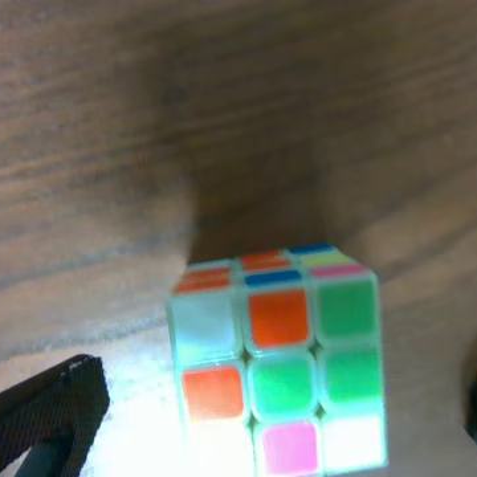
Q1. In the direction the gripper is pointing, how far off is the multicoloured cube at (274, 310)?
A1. 0.022 meters

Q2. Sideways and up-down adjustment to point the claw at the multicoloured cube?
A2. Left: 0.007 meters, then up: 0.007 meters

